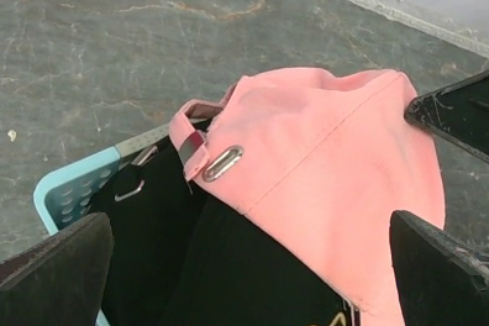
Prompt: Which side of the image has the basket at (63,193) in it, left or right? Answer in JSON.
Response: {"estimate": "left"}

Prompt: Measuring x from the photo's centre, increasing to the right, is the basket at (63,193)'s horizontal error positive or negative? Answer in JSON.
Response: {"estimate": "negative"}

